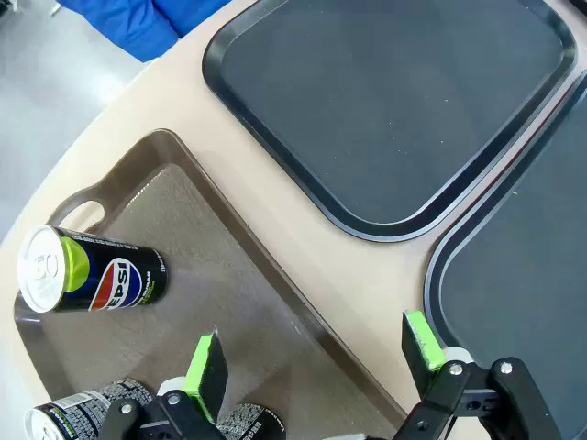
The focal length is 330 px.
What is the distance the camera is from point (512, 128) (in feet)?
0.748

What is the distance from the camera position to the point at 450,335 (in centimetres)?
21.7

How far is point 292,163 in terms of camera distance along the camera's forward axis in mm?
253

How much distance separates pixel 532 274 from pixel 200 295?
10.43 inches

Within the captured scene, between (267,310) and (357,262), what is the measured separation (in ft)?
0.248

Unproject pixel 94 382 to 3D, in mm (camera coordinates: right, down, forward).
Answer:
(-195, 156, 260)

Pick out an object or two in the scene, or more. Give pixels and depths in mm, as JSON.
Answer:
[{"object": "brown tray", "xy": [230, 303], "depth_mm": 248}, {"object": "Pepsi can", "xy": [96, 278], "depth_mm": 171}]

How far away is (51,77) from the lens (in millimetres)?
1215

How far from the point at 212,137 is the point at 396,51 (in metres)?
0.177

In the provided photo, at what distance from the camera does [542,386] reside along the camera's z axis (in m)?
0.195

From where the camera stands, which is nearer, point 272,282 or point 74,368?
point 272,282

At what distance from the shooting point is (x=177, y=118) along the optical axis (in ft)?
0.923

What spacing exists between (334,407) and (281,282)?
105 mm

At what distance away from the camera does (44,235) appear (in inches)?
6.06

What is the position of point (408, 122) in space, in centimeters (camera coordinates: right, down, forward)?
(9.1, -8.1, 24.4)

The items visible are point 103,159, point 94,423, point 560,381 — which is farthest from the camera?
point 103,159

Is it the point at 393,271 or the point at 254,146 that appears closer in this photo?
the point at 393,271

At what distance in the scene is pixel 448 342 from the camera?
21.6 cm
